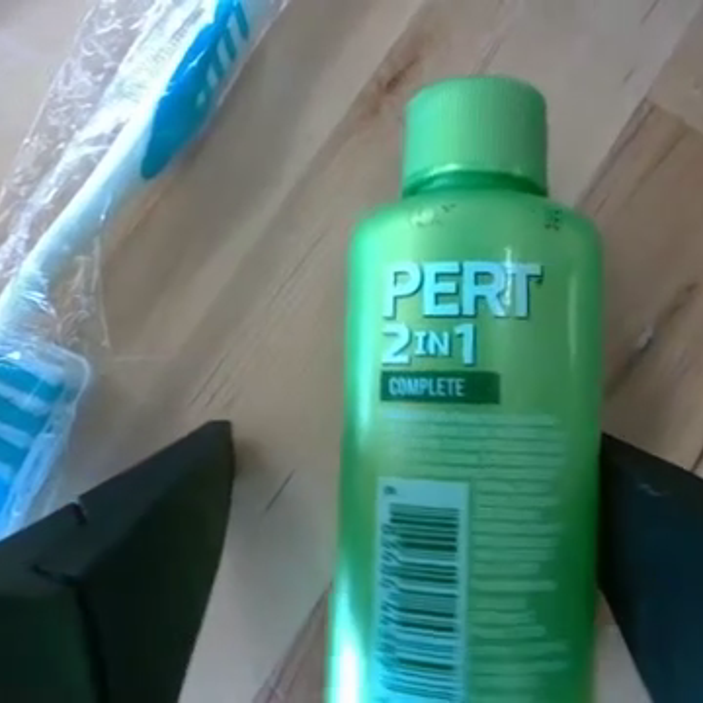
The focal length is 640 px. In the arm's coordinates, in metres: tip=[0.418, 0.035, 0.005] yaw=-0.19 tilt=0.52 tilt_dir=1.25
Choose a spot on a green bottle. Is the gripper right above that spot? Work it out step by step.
Green bottle: pixel (463, 596)
Going straight down, the gripper lands at: (402, 466)
Offset right in the picture: about 0.003 m
Offset up in the picture: about -0.017 m
Picture right, in the arm's axes = (cos(yaw), sin(yaw)) = (cos(-0.19), sin(-0.19)) = (0.982, -0.189)
Picture up, in the arm's axes = (-sin(yaw), cos(yaw)) = (0.189, 0.982)
Move = offset right * picture right + offset up * picture up = 0.003 * (0.982, -0.189) + (-0.017) * (0.189, 0.982) = (0.000, -0.017) m
Goal = tip + move = (0.418, 0.035) + (0.000, -0.017) = (0.418, 0.018) m
Distance to move = sqrt(0.000^2 + (-0.017)^2) = 0.017 m
Lined up (within 0.02 m)? 0.017 < 0.02, so yes
